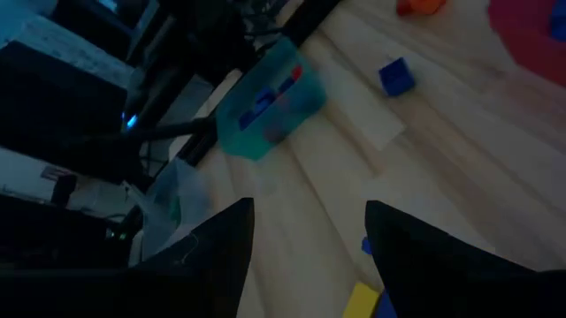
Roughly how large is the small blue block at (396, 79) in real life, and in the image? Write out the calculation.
True span: about 3.7 cm
Edge pixels: (389, 64), (403, 92)
Span in pixels = sqrt((403 - 389)^2 + (92 - 64)^2) = 31 px
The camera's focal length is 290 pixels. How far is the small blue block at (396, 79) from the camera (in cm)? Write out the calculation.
Depth = focal length * true span / span in pixels = 290 * 3.7 / 31 = 34.6 cm
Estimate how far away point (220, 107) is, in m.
0.528
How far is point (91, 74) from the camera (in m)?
3.814
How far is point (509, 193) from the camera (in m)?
0.231
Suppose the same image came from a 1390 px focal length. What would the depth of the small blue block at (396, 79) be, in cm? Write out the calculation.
Depth = focal length * true span / span in pixels = 1390 * 3.7 / 31 = 165.9 cm
